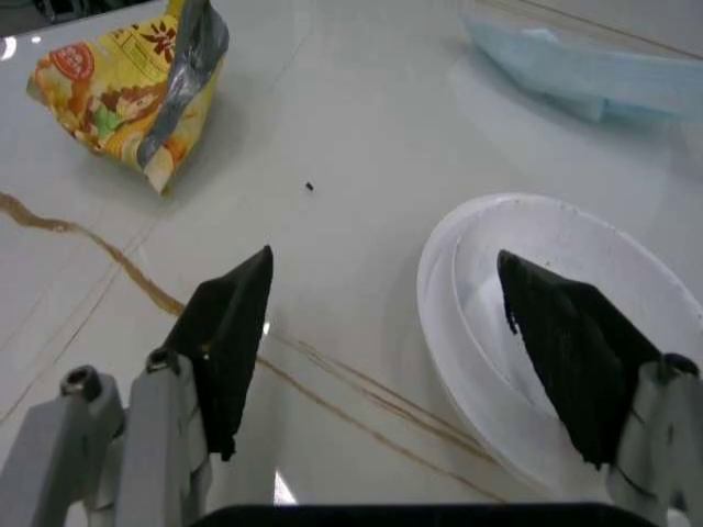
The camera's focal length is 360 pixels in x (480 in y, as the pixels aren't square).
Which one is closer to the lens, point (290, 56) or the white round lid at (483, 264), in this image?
white round lid at (483, 264)
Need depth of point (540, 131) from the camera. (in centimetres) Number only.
20.9
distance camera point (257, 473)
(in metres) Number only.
0.102
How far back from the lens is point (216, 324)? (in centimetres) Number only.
8.7
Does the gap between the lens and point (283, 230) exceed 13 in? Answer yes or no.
no
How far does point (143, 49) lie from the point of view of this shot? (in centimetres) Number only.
18.7
